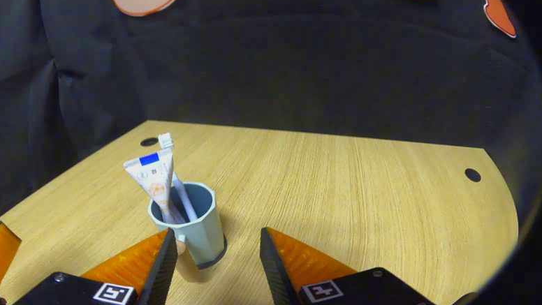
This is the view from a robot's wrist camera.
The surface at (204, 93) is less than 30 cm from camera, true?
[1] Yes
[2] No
2
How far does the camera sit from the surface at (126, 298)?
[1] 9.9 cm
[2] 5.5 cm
2
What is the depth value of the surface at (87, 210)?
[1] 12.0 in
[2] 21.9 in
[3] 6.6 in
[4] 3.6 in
1
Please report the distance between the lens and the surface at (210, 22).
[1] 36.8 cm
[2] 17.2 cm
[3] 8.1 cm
1
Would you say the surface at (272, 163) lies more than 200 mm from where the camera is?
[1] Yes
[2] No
1
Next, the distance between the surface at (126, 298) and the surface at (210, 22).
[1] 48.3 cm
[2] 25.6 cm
1
